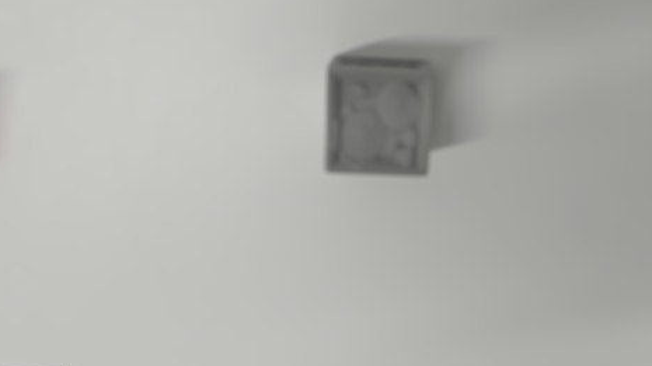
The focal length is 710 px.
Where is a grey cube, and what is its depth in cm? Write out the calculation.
Pixel: (380, 94)
Edge pixels: (328, 113), (432, 116)
Size in pixels = √((432 - 328)² + (116 - 113)²) = 104 px
Real size ≈ 5.2 cm
Depth = focal length × real size / size in pixels = 710 × 5.2 / 104 = 35.5 cm
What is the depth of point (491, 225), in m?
0.426
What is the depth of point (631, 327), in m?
0.444
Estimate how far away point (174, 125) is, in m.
0.411
